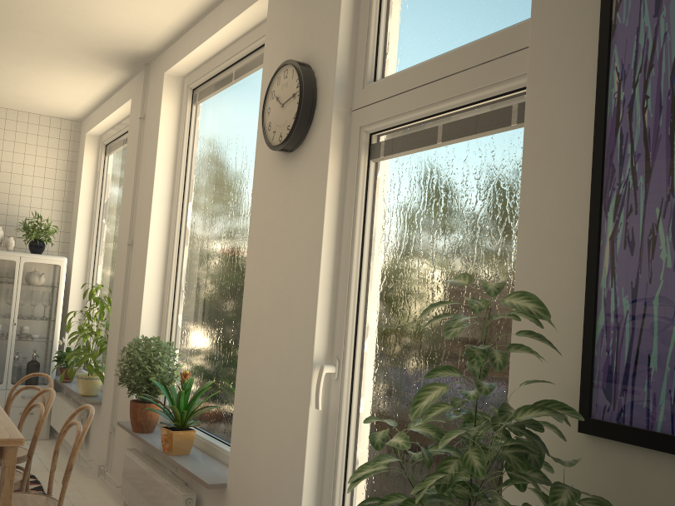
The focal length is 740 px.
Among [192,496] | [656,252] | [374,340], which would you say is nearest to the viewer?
[656,252]

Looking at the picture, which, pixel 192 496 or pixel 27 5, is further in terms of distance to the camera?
pixel 27 5

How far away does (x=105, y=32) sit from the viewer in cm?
446

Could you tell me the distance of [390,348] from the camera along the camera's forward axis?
2.48 m

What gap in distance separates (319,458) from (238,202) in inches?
64.3

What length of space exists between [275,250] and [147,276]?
185cm

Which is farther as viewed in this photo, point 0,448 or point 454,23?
point 0,448

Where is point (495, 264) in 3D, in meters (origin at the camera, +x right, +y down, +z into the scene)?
(0.44, 0.03, 2.09)

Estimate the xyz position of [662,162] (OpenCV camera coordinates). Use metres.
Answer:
(0.65, -0.18, 1.52)

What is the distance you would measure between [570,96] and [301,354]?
55.7 inches

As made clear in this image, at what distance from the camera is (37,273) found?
6.25 m

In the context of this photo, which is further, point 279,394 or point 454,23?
point 279,394

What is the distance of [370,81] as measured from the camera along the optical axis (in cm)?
273

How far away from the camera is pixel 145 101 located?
5.03 metres

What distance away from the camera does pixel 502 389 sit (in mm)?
2021

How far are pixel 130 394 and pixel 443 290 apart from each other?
99.6 inches

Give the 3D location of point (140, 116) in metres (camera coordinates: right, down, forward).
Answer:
(-1.34, -0.93, 4.98)

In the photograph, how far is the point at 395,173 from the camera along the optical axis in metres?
2.56

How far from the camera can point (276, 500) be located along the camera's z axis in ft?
9.19

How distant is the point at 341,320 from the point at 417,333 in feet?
1.34

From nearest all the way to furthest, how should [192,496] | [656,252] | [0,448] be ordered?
[656,252], [0,448], [192,496]

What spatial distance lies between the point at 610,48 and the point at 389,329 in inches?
46.1

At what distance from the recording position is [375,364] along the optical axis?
2.54 meters
